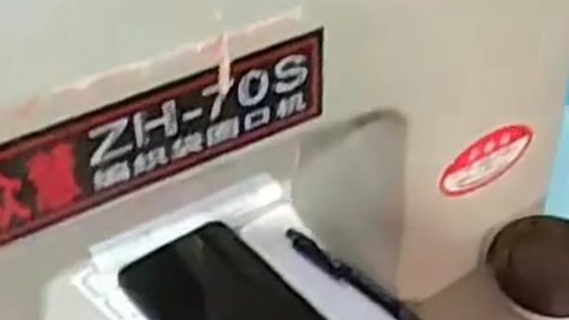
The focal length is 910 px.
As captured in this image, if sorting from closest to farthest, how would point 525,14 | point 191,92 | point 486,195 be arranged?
point 191,92
point 525,14
point 486,195

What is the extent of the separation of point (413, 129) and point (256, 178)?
160 mm

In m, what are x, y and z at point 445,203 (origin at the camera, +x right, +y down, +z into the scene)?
(0.089, 0.024, 0.500)

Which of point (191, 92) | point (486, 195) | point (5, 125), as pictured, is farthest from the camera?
point (486, 195)

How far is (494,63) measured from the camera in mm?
475

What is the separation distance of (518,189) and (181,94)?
26.6cm

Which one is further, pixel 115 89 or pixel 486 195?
pixel 486 195

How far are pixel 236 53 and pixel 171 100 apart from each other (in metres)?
0.03

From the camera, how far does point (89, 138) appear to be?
34.4cm

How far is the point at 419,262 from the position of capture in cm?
52.1

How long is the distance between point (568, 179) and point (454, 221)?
0.415 feet

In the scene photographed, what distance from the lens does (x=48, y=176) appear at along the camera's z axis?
34.1 centimetres

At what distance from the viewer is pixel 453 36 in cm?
45.6

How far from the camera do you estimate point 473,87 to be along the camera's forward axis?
0.47 meters

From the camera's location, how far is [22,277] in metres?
0.56

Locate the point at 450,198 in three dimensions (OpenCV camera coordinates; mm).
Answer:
(91, 21, 501)

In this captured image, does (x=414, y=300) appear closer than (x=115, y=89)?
No

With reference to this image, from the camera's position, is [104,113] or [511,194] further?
[511,194]

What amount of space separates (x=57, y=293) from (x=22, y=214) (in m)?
0.21

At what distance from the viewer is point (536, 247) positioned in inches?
21.26

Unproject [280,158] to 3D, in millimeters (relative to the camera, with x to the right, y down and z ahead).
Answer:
(-3, -1, 600)

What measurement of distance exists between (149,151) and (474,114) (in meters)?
0.20

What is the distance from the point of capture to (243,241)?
0.56 metres
